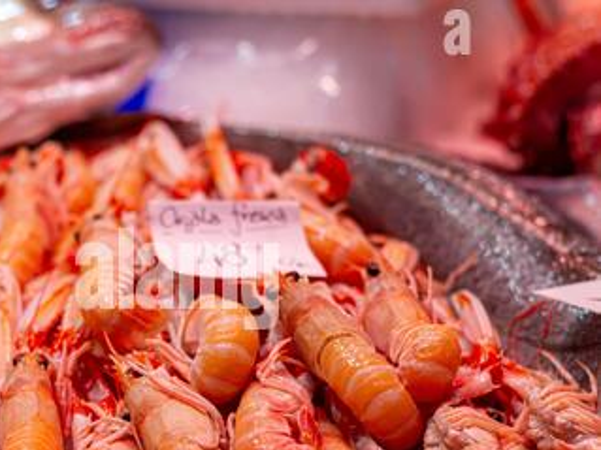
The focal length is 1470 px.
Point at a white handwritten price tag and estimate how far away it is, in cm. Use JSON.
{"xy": [232, 238], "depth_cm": 77.0}
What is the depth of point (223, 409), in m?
0.689
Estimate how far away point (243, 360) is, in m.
0.669
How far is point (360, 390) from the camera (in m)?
0.653
